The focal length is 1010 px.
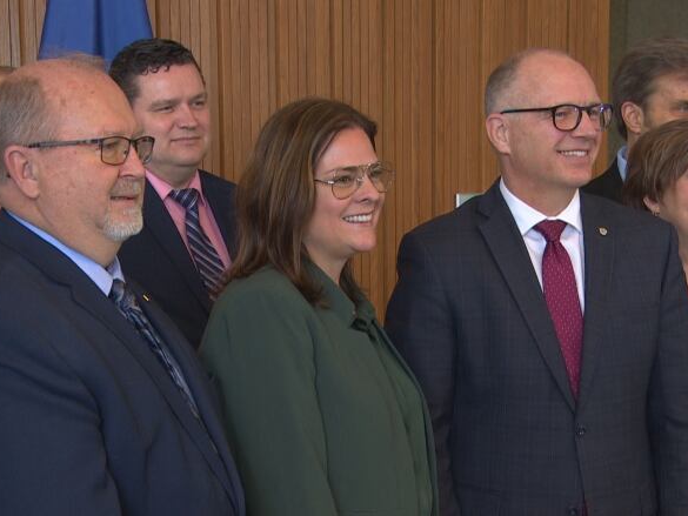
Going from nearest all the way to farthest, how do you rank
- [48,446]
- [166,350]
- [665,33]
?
[48,446]
[166,350]
[665,33]

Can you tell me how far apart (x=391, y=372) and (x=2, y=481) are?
36.9 inches

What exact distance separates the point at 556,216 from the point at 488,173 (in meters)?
2.29

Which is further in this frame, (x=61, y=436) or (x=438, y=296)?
(x=438, y=296)

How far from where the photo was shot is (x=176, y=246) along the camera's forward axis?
107 inches

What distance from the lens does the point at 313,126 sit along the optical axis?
2.18 meters

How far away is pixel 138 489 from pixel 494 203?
4.04ft

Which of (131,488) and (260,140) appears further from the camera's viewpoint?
(260,140)

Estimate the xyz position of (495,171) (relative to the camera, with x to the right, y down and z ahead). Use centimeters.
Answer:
(71, -41, 479)

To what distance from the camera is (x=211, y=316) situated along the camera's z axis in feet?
6.80

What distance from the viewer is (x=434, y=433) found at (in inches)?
93.5

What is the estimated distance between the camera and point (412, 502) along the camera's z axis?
2.07 m

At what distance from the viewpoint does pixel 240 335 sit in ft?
6.57

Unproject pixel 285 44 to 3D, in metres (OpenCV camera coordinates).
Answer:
(-0.24, -0.87, 4.10)

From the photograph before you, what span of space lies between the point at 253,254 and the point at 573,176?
0.82 metres

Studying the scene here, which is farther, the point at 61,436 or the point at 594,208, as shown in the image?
the point at 594,208

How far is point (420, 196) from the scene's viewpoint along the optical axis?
15.0 feet

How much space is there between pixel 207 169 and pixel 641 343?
6.62ft

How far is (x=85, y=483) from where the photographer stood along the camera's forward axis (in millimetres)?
1502

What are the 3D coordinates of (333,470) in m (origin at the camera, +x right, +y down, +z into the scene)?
(-0.02, 0.42, 1.99)

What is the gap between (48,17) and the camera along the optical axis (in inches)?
129

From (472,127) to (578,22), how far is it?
87cm

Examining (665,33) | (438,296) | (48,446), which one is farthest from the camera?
(665,33)
